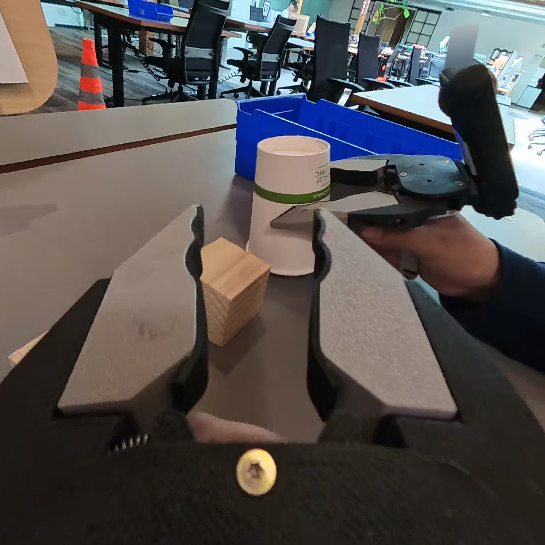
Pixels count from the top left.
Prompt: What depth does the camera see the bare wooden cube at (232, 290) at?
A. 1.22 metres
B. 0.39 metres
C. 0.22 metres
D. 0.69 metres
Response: C. 0.22 metres

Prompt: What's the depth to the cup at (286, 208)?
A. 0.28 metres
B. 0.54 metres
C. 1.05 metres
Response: A. 0.28 metres

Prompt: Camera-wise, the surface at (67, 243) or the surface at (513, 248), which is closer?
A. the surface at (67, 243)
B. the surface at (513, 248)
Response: A. the surface at (67, 243)

